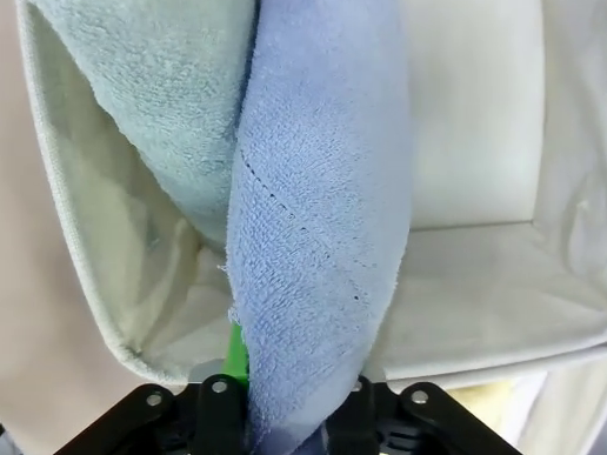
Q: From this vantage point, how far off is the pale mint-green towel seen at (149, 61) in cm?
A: approximately 12.0 cm
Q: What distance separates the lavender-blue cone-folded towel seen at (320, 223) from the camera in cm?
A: approximately 11.4 cm
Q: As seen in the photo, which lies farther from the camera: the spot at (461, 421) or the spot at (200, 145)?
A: the spot at (200, 145)
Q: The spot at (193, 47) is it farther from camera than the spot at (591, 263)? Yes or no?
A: no
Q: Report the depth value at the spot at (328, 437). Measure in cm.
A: approximately 8.8 cm
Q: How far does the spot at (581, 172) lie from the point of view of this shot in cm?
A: approximately 22.5 cm
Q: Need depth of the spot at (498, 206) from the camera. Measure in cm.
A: approximately 29.2 cm
